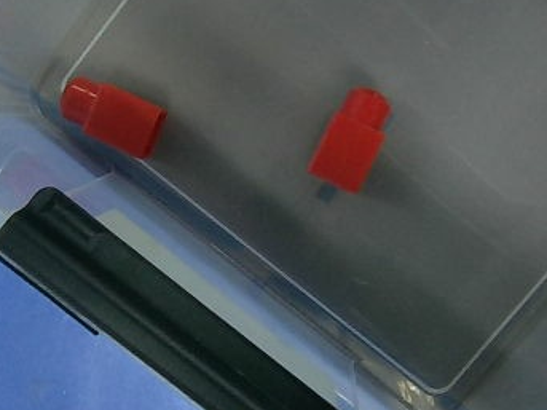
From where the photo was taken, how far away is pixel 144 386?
0.465 m

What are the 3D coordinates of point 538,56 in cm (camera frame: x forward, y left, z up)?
(45.3, -15.9, 8.9)

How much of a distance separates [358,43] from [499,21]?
0.280 feet

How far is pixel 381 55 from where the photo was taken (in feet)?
1.483

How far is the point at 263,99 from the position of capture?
453mm

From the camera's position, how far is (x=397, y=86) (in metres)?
0.453

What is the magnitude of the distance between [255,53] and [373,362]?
20.6 centimetres

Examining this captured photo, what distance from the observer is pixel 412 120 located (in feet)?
1.493

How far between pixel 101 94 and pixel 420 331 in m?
0.241

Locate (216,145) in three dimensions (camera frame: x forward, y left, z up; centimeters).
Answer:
(45.4, 3.5, 3.6)

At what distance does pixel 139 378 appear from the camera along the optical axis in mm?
465

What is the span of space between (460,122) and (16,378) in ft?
1.057

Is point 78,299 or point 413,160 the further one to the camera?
point 413,160

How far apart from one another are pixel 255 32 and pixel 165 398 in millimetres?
235

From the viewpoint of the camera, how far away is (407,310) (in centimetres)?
46.3

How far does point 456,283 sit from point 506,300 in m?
0.033

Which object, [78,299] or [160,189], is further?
[160,189]

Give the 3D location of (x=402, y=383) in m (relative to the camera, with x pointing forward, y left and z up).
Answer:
(0.466, -0.082, -0.114)

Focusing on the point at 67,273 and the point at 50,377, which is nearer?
the point at 67,273

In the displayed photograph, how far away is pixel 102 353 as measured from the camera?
18.25 inches

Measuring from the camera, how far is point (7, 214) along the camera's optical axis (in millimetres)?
290
